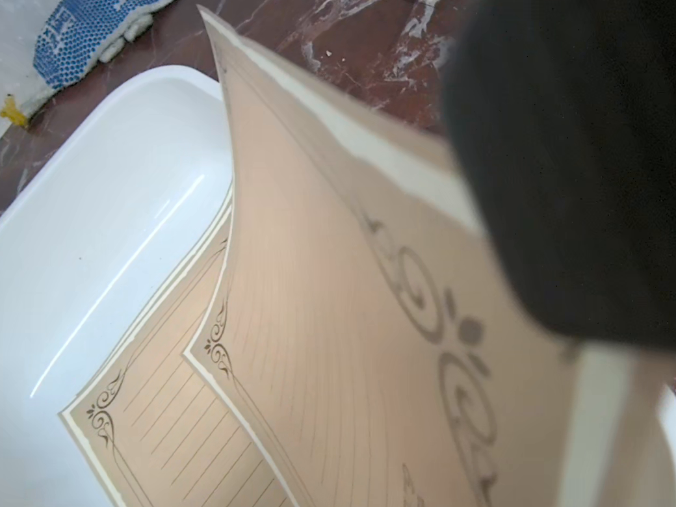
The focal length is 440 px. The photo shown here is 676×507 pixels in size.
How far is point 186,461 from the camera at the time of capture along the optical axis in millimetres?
263

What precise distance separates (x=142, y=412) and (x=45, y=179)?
137 mm

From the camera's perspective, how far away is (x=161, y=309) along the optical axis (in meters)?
0.318

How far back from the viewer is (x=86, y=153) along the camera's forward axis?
0.305 m

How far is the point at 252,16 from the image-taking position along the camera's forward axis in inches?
16.10

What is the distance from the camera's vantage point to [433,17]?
320mm

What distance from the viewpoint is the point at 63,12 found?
0.499m

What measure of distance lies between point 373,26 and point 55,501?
0.347 m

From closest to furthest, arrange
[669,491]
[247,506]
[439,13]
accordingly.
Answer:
1. [669,491]
2. [247,506]
3. [439,13]

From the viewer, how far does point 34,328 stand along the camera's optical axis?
1.045ft

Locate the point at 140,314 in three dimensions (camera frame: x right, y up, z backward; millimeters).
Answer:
(-125, -41, -324)

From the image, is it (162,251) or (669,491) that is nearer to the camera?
(669,491)

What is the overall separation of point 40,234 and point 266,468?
0.618ft

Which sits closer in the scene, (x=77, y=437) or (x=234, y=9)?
(x=77, y=437)

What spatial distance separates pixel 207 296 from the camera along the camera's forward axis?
30.4 cm

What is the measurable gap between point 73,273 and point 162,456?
0.411 ft

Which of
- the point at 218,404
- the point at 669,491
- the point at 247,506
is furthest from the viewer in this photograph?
the point at 218,404

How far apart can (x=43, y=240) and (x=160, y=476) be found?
149 millimetres

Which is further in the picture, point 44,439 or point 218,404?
point 44,439

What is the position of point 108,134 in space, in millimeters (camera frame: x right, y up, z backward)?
(-130, 63, -306)

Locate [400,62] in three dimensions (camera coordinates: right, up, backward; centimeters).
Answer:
(4.7, 12.3, -31.7)

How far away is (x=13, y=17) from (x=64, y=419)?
38.0cm

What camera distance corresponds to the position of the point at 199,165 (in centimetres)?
33.3
